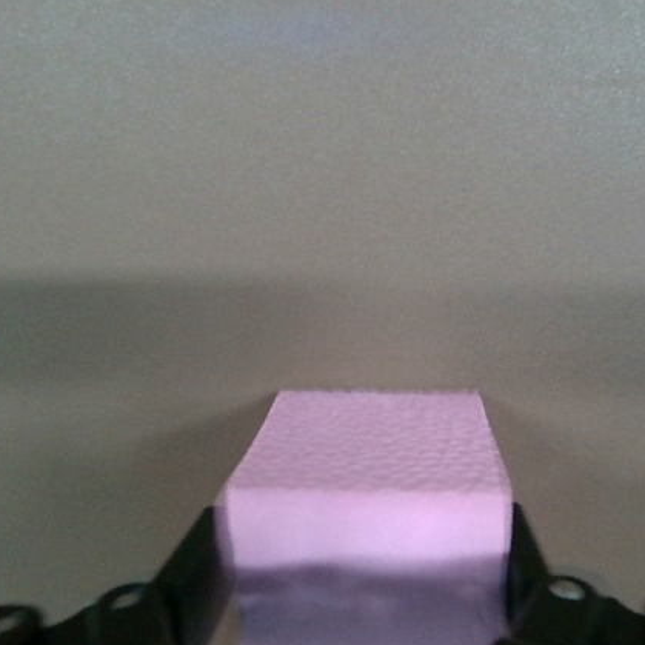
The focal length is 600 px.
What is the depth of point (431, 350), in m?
0.173
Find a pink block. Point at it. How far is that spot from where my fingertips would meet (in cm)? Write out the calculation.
Where the fingertips would meet: at (364, 524), depth ≈ 16.4 cm
Pink block: at (364, 505), depth ≈ 12.6 cm
Forward = object depth − fingertip depth = 12.6 − 16.4 = -3.8 cm
Right of the fingertips ≈ 0.2 cm
Down from the fingertips ≈ -1.8 cm
Distance = √(forward² + right² + down²) = √((-3.8)² + 0.2² + (-1.8)²) = 4.2 cm
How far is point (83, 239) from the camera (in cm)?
16.7
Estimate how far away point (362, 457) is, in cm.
14.0
